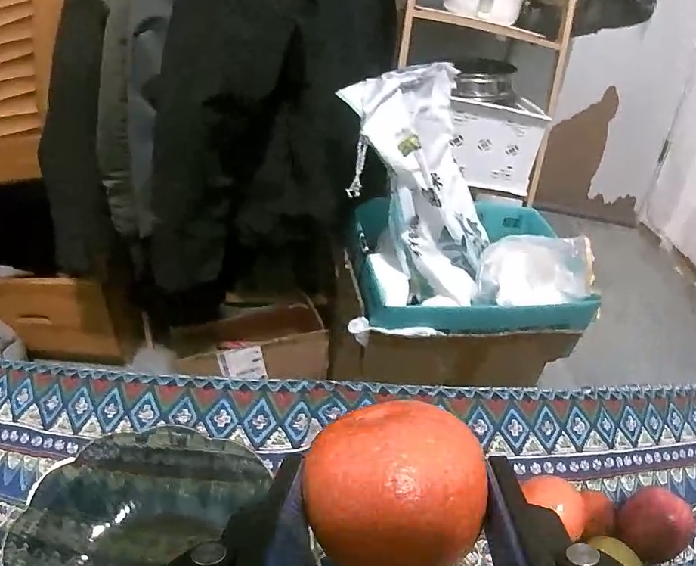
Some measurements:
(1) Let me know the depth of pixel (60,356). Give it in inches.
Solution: 33.4 in
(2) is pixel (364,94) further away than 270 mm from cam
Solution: yes
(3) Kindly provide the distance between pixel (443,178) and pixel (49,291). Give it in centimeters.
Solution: 74.6 cm
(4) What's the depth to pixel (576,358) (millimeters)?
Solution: 1068 mm
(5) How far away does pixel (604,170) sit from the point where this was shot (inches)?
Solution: 65.6 in
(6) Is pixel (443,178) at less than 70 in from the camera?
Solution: yes
